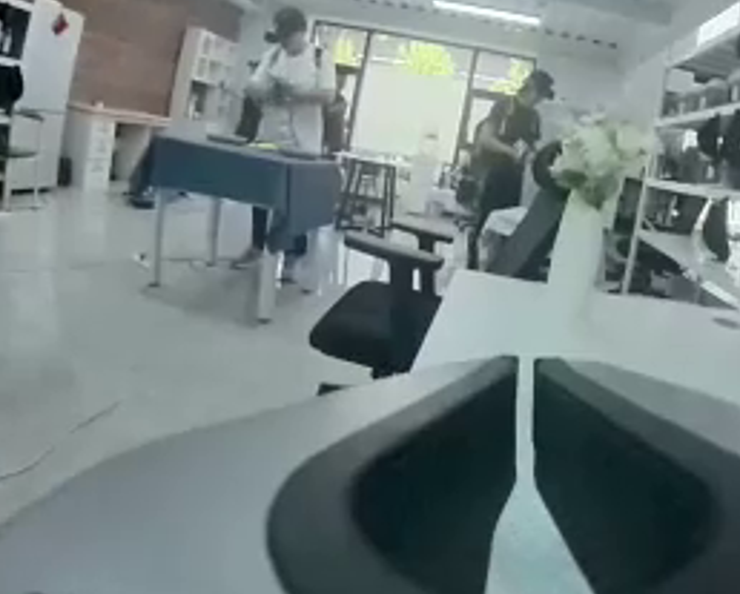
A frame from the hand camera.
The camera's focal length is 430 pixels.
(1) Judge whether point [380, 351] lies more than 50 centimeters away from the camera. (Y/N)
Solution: Y
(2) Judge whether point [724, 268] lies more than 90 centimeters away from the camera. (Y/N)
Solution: Y
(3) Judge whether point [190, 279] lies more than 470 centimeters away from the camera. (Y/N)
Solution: N
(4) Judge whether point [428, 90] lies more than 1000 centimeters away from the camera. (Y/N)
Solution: N
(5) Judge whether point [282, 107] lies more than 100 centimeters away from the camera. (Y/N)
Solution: Y
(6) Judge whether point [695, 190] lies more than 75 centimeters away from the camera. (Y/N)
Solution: Y
